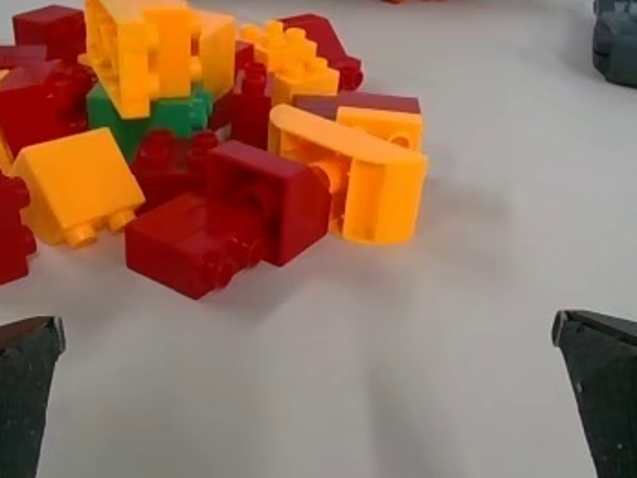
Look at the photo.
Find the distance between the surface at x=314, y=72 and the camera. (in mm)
338
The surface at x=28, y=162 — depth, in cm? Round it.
21
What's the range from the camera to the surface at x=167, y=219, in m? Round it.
0.22
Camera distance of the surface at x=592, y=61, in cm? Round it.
49
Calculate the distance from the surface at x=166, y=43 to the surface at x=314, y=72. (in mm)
99
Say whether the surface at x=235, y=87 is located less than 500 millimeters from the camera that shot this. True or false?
True
